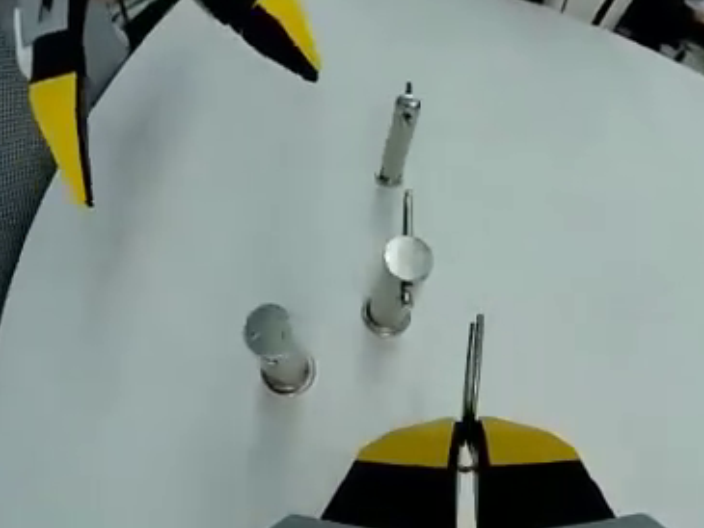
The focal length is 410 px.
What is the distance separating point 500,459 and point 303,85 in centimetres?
28.1

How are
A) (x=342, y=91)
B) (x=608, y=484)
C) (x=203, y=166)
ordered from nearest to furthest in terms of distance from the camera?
(x=608, y=484) → (x=203, y=166) → (x=342, y=91)

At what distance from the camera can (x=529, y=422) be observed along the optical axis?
187 millimetres

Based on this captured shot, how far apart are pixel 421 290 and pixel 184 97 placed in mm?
224

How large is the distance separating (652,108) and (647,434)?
0.356 metres

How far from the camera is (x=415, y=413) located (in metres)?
0.188

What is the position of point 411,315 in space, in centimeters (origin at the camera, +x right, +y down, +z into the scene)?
(3.1, 2.7, 21.1)

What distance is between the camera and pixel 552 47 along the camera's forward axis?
14.13 inches

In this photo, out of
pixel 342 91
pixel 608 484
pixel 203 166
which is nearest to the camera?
pixel 608 484

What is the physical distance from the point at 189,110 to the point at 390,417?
0.793 ft

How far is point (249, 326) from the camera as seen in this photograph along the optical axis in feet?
0.452

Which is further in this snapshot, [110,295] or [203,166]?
[203,166]

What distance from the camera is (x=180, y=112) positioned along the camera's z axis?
0.266 meters

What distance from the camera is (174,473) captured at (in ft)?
0.541

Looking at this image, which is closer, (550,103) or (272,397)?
(272,397)

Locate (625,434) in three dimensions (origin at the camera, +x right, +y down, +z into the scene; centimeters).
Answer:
(15.1, 10.4, 18.2)

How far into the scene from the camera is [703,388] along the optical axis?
0.194 m

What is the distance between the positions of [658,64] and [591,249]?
40.5 centimetres

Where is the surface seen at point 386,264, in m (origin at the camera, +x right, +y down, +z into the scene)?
(0.013, 0.000, 0.152)

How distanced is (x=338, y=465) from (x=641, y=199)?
297mm

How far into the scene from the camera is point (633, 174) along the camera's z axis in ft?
0.917

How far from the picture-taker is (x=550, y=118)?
0.297 m

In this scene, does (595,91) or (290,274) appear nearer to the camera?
(290,274)
